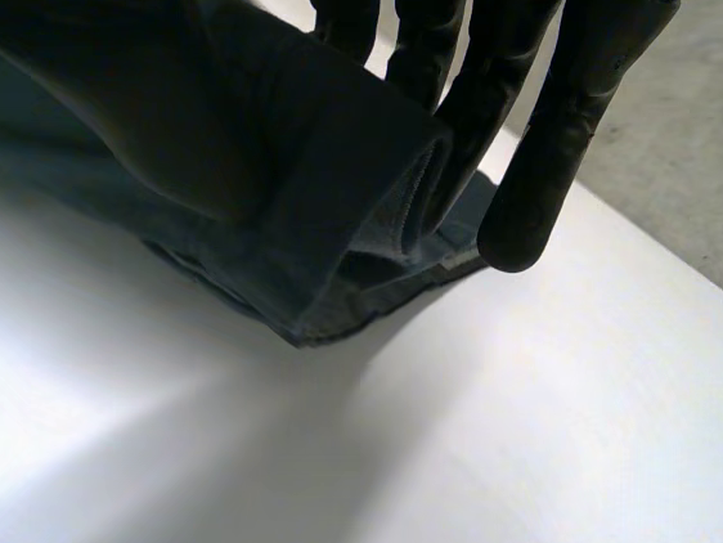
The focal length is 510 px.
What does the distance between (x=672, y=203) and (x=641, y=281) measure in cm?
12.4

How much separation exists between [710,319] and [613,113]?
0.905 ft

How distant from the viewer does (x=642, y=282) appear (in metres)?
0.592

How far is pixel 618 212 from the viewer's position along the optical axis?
2.209 feet

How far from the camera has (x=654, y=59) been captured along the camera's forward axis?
599 millimetres

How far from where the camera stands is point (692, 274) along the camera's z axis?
0.631 metres

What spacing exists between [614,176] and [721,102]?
0.138 metres

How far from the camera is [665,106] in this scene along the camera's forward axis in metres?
0.607

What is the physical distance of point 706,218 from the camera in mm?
619

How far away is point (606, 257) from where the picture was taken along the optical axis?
0.597 meters

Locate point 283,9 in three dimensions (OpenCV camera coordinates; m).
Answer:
(-0.110, -0.370, 0.702)

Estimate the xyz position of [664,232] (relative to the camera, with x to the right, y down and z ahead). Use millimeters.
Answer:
(390, -51, 651)

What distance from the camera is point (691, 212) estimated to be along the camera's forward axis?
2.057 feet

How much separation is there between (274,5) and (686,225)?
24.45 inches

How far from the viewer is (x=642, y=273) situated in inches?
23.72

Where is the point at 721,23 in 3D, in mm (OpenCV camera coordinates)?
(399, -275, 554)
